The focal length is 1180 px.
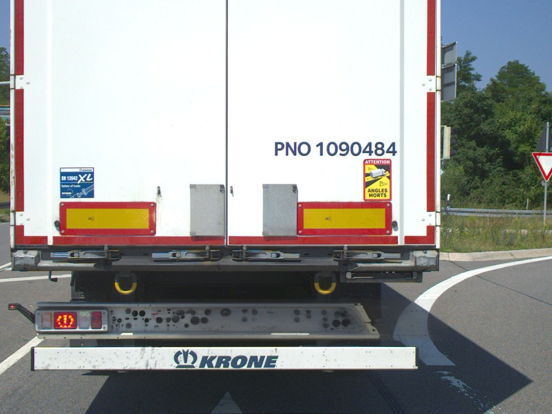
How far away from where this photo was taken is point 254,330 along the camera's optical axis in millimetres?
7285

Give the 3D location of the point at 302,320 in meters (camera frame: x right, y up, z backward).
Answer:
(0.22, -0.92, -9.66)

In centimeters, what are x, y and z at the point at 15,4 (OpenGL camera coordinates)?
(-151, 117, -684)

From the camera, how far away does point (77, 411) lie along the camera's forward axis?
24.9 ft

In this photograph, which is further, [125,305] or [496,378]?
[496,378]

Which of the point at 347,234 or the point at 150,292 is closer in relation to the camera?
the point at 347,234

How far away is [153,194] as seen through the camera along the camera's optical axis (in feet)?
24.3

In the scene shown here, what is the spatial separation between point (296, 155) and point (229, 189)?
485 millimetres

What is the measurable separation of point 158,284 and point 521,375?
10.3 feet

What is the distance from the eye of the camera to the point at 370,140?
291 inches

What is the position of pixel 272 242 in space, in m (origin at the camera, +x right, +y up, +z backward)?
(-0.02, -0.21, -6.96)

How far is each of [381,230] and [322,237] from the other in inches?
13.7

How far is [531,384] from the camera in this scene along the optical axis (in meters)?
9.44

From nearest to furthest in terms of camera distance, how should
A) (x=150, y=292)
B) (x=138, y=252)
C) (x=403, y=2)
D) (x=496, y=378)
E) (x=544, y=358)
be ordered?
(x=138, y=252) < (x=403, y=2) < (x=150, y=292) < (x=496, y=378) < (x=544, y=358)

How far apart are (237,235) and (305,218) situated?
52cm

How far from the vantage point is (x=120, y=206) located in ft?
23.8

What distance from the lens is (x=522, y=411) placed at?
8.24 meters

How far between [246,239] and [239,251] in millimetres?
410

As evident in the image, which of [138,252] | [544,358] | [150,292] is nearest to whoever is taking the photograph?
[138,252]

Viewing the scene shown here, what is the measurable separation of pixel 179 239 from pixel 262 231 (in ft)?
1.72

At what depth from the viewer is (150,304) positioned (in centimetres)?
896

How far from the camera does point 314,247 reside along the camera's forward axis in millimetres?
6975

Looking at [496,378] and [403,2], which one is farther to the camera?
[496,378]
